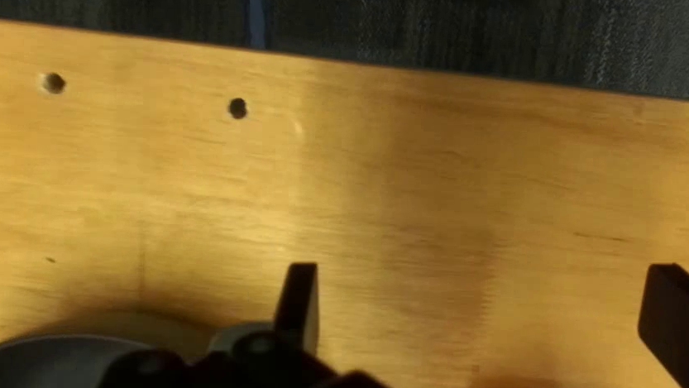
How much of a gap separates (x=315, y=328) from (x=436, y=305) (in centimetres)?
16.6

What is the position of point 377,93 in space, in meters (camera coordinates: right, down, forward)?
(0.015, -0.045, 0.278)

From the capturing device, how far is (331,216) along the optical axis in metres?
0.291

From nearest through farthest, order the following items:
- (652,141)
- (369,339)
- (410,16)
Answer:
(652,141) < (369,339) < (410,16)

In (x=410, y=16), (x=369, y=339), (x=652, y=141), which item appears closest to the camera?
(x=652, y=141)

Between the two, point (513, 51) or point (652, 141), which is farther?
point (513, 51)

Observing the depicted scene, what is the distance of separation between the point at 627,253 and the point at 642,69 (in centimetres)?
93.6

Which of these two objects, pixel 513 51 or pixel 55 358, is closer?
pixel 55 358

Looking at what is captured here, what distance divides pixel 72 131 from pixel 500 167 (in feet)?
0.655

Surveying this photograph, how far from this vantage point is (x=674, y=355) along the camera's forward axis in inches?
5.50

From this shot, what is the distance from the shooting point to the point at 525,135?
10.95 inches

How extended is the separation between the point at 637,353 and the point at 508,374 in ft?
0.214

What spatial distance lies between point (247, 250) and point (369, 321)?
0.230ft

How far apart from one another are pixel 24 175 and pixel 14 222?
2.4 centimetres

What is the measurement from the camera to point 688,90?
3.597 ft

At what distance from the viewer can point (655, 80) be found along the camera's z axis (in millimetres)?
1096

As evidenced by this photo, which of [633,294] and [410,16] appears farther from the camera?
[410,16]

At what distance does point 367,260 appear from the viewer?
0.969 ft

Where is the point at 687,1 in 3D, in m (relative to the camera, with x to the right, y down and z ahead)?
(0.607, -0.340, 1.063)

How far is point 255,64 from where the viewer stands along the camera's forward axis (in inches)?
10.93

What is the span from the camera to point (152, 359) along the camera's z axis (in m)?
0.107

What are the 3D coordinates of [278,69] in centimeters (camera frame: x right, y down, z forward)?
(-3.0, -5.6, 27.8)

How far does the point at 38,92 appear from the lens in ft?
0.935
